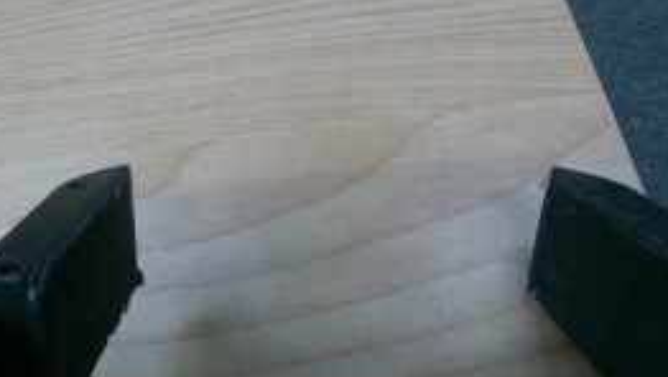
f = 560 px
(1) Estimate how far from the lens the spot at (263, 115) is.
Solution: 13.5 cm
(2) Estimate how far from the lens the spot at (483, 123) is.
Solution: 12.8 cm
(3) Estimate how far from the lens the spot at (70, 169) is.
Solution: 13.3 cm
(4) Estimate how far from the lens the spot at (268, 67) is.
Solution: 14.3 cm
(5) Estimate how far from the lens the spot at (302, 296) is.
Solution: 11.1 cm
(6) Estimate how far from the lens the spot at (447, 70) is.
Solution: 13.7 cm
